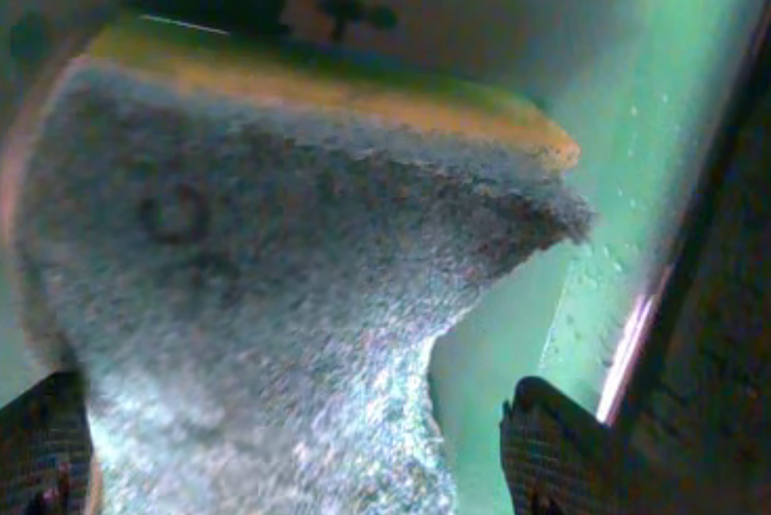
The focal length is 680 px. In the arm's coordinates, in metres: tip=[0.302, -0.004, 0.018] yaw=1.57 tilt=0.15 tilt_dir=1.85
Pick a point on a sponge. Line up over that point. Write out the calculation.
Sponge: at (274, 253)
Where the gripper would land: (290, 411)
Error right in the image ≈ -0.002 m
Error up in the image ≈ 0.030 m
Image right, in the arm's axes = (cos(yaw), sin(yaw)) = (cos(1.57), sin(1.57)) = (0.001, 1.000)
Image up, in the arm's axes = (-sin(yaw), cos(yaw)) = (-1.000, 0.001)
Move = error right × image right + error up × image up = -0.002 × (0.001, 1.000) + 0.030 × (-1.000, 0.001) = (-0.030, -0.002) m
Goal = tip + move = (0.302, -0.004) + (-0.030, -0.002) = (0.272, -0.006) m
Distance to move = √((-0.030)² + (-0.002)²) = 0.030 m
Already lined up (within 0.02 m)? 0.030 ≥ 0.02, so no
